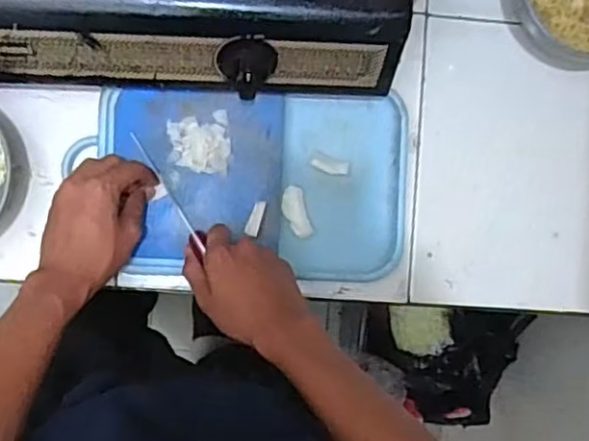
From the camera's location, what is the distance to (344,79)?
2.094ft

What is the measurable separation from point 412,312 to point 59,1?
769 mm

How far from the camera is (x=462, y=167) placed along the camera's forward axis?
0.711 m

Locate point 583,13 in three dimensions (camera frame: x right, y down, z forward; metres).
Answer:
(0.274, -0.195, 0.674)

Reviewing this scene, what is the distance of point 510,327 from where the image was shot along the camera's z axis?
104.6cm

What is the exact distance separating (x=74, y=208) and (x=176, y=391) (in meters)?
0.183

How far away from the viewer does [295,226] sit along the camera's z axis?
672 millimetres

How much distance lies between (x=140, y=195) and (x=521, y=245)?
395mm

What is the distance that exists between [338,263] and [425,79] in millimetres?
209

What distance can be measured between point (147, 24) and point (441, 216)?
0.345 metres

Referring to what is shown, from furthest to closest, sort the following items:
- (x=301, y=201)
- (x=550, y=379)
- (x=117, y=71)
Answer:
1. (x=550, y=379)
2. (x=301, y=201)
3. (x=117, y=71)

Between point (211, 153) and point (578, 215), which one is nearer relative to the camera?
point (211, 153)

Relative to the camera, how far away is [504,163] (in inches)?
28.15

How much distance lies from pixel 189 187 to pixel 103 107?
0.112 m

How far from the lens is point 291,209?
67.3 centimetres

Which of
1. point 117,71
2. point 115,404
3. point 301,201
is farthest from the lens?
point 301,201

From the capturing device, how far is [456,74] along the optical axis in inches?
27.73

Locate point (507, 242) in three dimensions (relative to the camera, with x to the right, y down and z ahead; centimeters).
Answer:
(22.1, 2.4, 71.7)

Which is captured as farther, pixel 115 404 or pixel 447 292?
pixel 447 292

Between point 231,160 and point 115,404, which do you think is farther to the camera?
point 231,160

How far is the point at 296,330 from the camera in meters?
0.536

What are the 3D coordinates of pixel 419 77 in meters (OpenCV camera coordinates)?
(0.126, -0.145, 0.708)

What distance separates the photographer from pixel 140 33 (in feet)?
1.924
